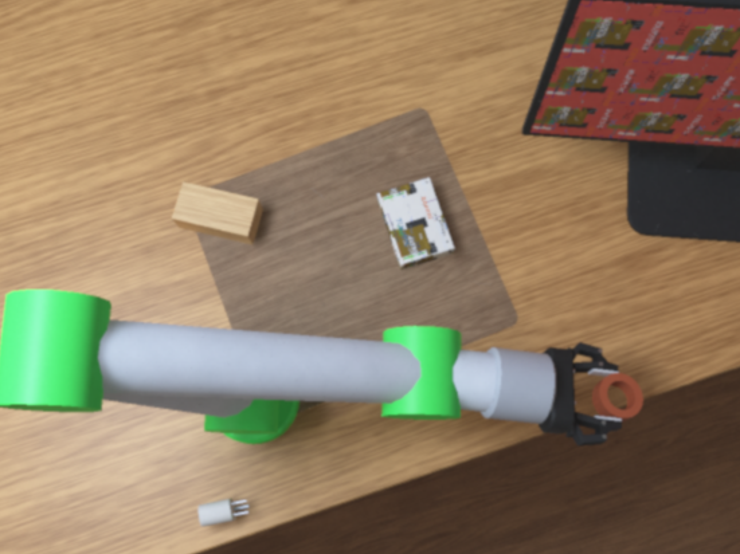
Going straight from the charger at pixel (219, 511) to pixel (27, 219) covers 44 cm.
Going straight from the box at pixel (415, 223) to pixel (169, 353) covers 44 cm.
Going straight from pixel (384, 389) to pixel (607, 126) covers 40 cm.
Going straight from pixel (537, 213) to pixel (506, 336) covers 16 cm.
